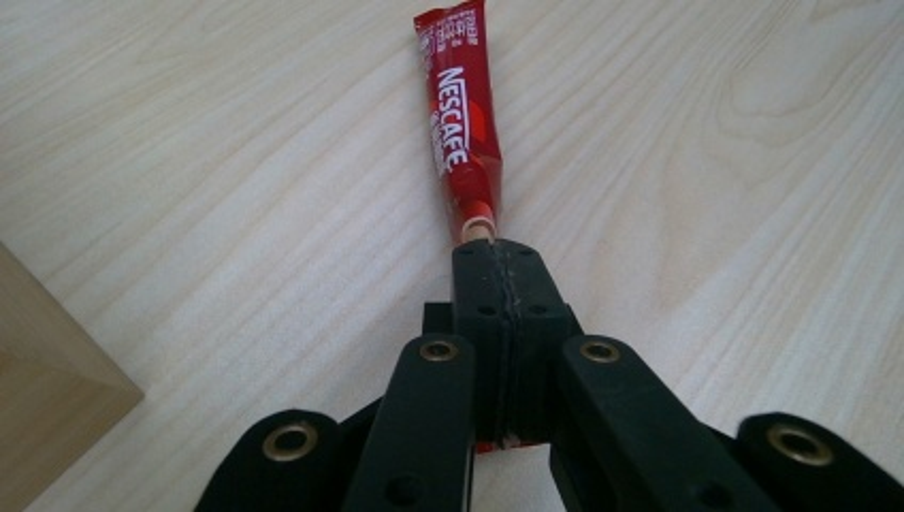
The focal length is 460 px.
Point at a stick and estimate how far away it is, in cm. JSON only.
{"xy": [461, 118], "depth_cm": 12.8}
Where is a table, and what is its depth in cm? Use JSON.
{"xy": [214, 161], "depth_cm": 14.6}
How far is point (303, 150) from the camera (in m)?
0.15
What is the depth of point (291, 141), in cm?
15.1
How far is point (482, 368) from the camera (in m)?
0.08
